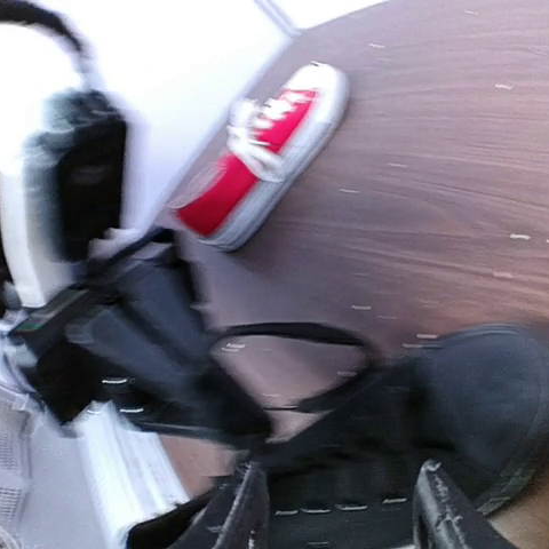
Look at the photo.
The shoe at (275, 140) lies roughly 344mm from the fingertips.
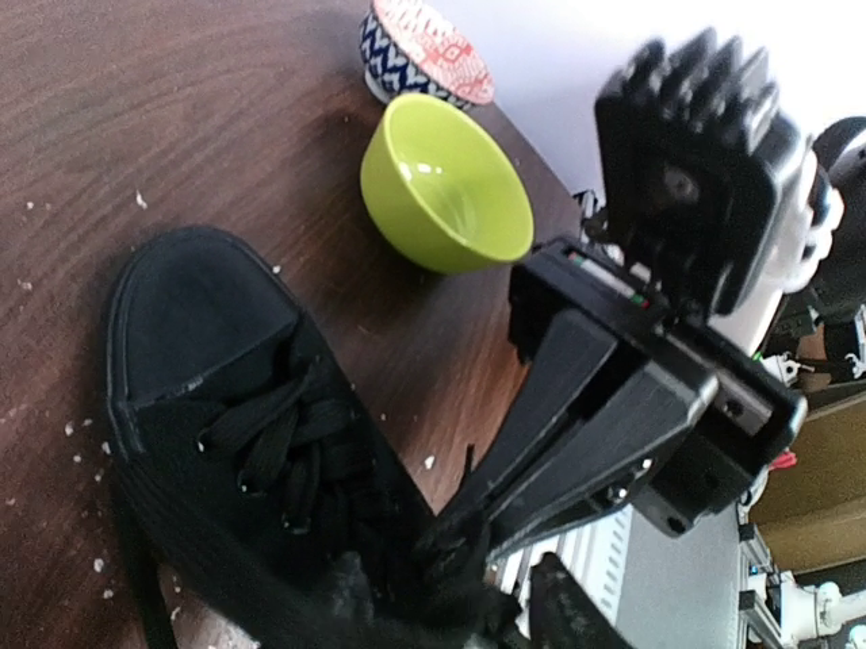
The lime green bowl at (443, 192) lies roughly 242mm from the fingertips.
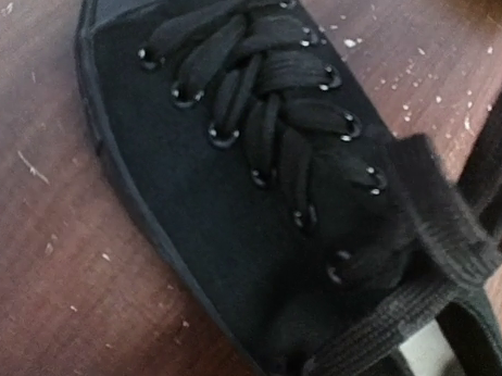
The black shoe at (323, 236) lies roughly 42mm from the fingertips.
